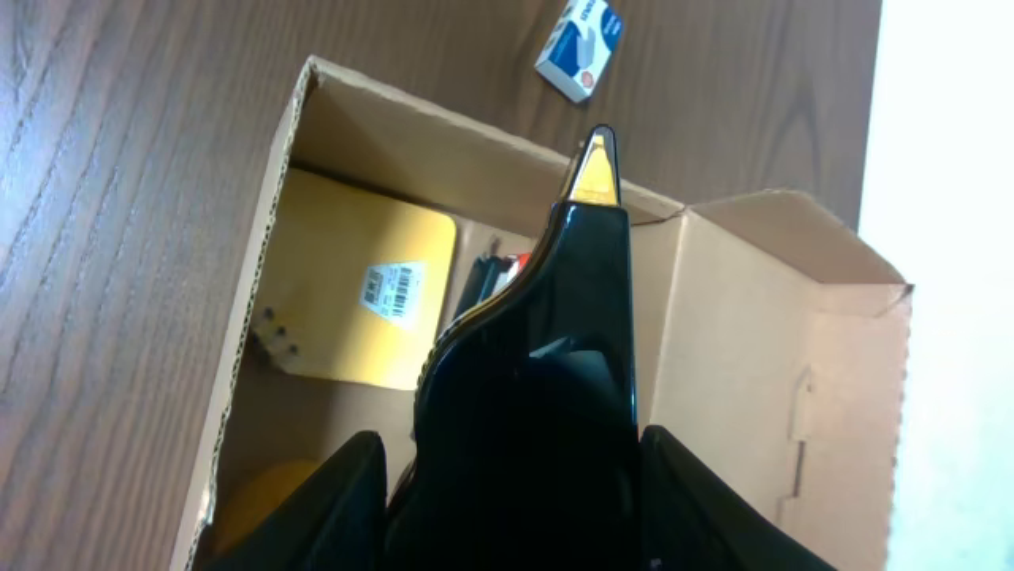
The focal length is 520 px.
[request] How wide is the white barcode label, for grasping purposes? In inches, please. Round it.
[reply] 1 inch
[request] How far back from the lens is the white barcode label?
A. 9 inches
B. 1 inch
C. 2 inches
D. 4 inches
[reply] A
